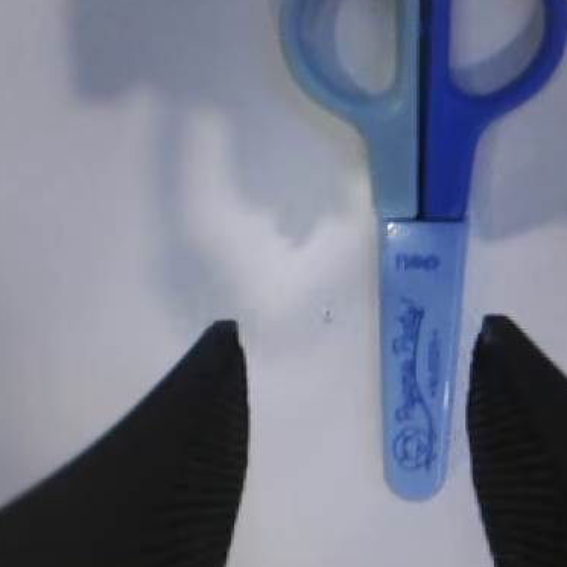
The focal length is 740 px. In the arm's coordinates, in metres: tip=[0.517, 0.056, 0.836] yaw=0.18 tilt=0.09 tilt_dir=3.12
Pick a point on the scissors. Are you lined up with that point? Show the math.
Scissors: pixel (421, 128)
Where the gripper would land: (368, 226)
Error right in the image: about 0.010 m
Error up in the image: about 0.024 m
Image right, in the arm's axes = (cos(yaw), sin(yaw)) = (cos(0.18), sin(0.18)) = (0.984, 0.179)
Image up, in the arm's axes = (-sin(yaw), cos(yaw)) = (-0.179, 0.984)
Move = error right * image right + error up * image up = 0.010 * (0.984, 0.179) + 0.024 * (-0.179, 0.984) = (0.006, 0.025) m
Goal = tip + move = (0.517, 0.056) + (0.006, 0.025) = (0.523, 0.081) m
Length of the move = sqrt(0.006^2 + 0.025^2) = 0.026 m
Lined up (within 0.02 m)? 0.026 >= 0.02, so no
